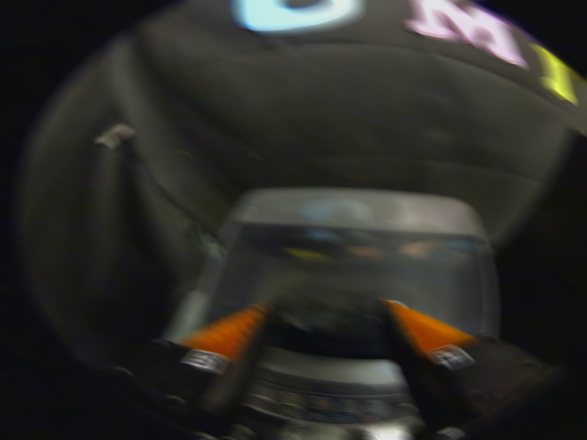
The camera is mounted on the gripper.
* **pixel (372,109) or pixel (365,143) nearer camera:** pixel (372,109)
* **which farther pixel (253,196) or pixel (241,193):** pixel (241,193)
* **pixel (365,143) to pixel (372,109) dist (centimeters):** 10.9
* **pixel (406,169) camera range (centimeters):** 51.8
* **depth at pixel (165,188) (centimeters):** 68.8
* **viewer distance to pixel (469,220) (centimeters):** 21.7
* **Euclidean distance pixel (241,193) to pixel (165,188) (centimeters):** 30.6
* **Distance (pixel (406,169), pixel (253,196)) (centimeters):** 43.6
